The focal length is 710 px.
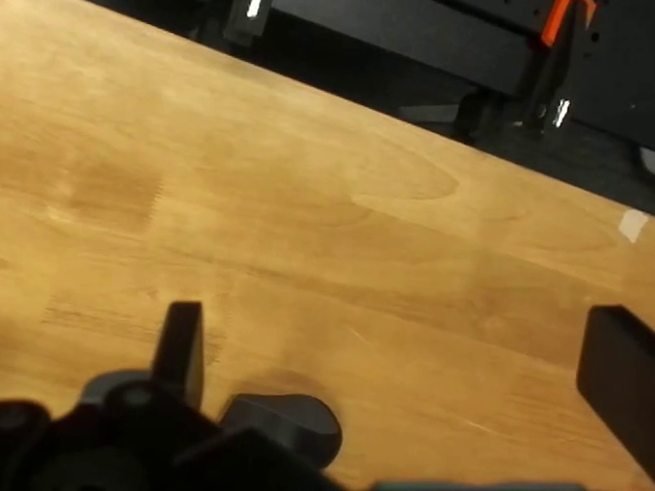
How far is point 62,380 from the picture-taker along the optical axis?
0.504m

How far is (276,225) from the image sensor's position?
1.755ft

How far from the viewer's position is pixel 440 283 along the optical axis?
0.588 meters

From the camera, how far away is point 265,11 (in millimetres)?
440

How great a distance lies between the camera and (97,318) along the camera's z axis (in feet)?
1.654

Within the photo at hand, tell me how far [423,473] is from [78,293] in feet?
1.074

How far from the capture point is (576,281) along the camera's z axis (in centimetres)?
63.0

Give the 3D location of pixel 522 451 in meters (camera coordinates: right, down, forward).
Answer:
(0.170, 0.182, 0.644)

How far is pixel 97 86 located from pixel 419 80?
25.9 centimetres

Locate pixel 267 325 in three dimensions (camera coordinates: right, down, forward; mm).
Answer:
(-47, 62, 547)

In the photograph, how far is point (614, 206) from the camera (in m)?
0.628

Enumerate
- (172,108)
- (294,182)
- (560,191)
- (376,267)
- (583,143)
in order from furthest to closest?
(583,143)
(560,191)
(376,267)
(294,182)
(172,108)

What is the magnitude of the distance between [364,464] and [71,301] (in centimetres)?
27.6

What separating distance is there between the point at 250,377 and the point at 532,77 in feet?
1.014

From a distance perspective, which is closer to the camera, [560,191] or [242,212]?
[242,212]

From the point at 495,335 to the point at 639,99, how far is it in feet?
0.704

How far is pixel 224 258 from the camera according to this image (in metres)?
0.526

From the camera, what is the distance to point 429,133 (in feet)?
1.827

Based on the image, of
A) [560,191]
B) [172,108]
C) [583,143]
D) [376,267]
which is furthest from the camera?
[583,143]

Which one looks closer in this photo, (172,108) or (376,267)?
(172,108)

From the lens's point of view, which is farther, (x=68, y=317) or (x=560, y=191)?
(x=560, y=191)

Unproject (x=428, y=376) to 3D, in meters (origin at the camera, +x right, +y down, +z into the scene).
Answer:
(0.083, 0.109, 0.601)

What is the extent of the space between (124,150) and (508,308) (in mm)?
341
